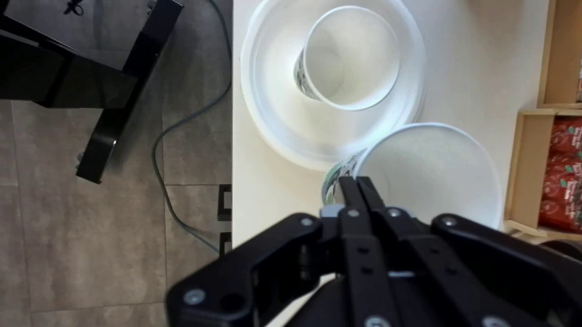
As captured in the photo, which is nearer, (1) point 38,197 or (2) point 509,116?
(2) point 509,116

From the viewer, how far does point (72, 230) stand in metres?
1.178

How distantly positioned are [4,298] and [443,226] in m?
1.562

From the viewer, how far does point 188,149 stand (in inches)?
47.56

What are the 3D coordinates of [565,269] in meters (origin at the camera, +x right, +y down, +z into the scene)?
(0.078, 0.030, 0.096)

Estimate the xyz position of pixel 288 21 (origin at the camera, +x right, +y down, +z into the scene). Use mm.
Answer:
(-5, -162, 375)

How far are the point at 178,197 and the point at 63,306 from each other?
57.2cm

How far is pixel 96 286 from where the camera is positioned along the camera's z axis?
4.034 feet

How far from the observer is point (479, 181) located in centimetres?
20.4

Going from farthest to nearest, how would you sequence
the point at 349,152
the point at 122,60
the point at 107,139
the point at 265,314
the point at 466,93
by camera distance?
the point at 122,60 → the point at 107,139 → the point at 466,93 → the point at 349,152 → the point at 265,314

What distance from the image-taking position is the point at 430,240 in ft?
0.337

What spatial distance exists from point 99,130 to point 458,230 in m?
1.136

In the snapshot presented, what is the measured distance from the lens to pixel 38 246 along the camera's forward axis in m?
1.163

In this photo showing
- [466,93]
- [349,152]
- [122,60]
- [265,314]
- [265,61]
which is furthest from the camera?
[122,60]

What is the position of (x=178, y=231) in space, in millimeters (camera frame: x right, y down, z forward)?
(-435, 252, 1255)

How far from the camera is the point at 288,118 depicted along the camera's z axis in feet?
1.296

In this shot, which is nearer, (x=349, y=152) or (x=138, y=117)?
(x=349, y=152)

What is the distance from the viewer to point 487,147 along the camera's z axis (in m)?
0.451

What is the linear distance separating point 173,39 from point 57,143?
0.525 meters

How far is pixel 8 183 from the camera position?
43.72 inches

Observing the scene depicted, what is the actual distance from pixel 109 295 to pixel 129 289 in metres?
0.073

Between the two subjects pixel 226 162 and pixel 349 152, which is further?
pixel 226 162

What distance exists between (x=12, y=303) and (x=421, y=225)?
61.09 inches
